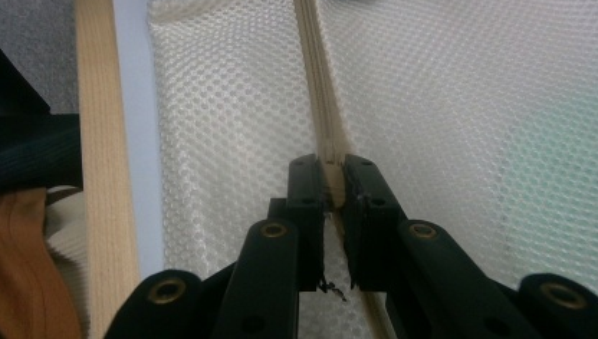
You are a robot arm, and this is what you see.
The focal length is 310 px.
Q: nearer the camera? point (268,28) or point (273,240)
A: Point (273,240).
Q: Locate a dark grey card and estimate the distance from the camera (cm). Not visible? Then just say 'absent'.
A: absent
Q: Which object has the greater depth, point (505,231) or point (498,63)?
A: Point (498,63).
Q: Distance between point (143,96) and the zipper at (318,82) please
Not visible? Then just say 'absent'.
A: Approx. 8.0 centimetres.
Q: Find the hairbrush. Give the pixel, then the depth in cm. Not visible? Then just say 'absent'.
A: absent
